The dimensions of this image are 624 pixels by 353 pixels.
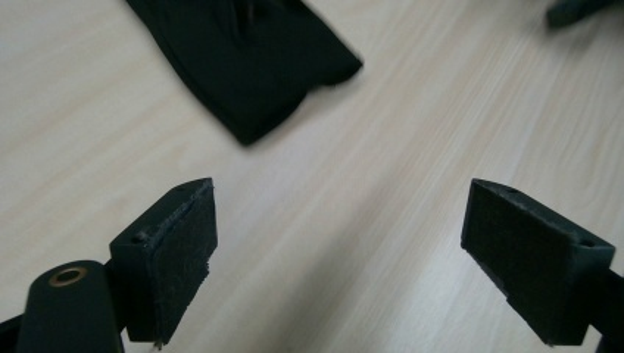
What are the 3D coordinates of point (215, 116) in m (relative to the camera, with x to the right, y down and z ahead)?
(-0.054, -0.033, 0.178)

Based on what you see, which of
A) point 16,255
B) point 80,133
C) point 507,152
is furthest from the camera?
point 507,152

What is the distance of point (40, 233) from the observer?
0.142m

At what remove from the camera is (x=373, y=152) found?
17.8 centimetres

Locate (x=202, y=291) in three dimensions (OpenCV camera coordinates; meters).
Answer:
(-0.048, 0.050, 0.138)

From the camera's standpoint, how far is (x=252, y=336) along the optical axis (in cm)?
13.3

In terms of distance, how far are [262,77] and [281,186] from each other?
2.40 inches

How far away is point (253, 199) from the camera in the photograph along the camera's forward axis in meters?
0.159

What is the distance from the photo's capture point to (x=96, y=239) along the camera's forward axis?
143 mm

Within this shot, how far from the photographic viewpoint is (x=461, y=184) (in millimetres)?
174

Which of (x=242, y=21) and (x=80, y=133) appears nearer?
(x=80, y=133)

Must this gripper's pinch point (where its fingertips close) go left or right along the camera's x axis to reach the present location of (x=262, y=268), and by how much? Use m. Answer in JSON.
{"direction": "left", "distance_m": 0.032}

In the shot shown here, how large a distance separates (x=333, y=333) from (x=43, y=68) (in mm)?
212

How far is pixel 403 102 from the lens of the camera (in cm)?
19.6

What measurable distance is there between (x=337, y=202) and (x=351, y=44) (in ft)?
0.376

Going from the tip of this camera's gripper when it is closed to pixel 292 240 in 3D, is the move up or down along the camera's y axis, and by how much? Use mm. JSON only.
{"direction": "down", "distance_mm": 23}

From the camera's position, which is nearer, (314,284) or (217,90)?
(314,284)

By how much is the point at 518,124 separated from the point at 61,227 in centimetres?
25.4

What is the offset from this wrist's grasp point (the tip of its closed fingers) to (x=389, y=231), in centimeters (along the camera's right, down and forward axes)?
(2.9, 2.0, 4.5)

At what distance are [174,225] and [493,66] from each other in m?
0.231

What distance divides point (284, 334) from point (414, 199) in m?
0.091

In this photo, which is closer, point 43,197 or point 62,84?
point 43,197

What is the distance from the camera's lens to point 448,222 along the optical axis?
164 millimetres

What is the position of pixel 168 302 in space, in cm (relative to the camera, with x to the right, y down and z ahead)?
(-3.0, 2.6, 6.6)

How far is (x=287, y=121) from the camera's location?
18.1cm

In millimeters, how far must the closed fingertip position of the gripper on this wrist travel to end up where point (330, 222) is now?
47

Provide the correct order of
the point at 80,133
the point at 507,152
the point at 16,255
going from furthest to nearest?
the point at 507,152
the point at 80,133
the point at 16,255
